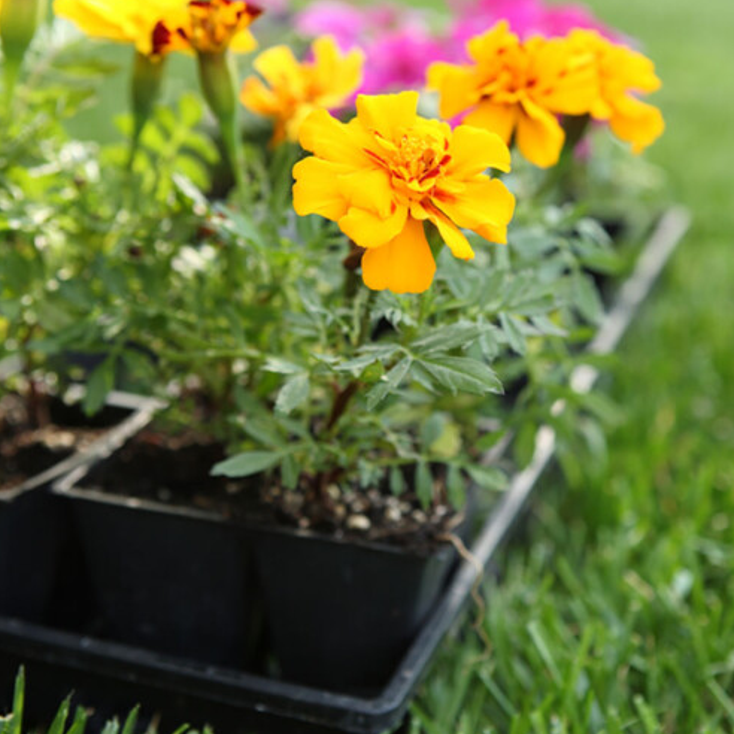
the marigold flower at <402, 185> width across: 5.7 centimetres
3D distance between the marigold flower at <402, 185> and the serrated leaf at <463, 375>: 5.7 centimetres
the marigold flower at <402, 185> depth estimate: 46.0 centimetres
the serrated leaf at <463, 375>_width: 0.9 centimetres
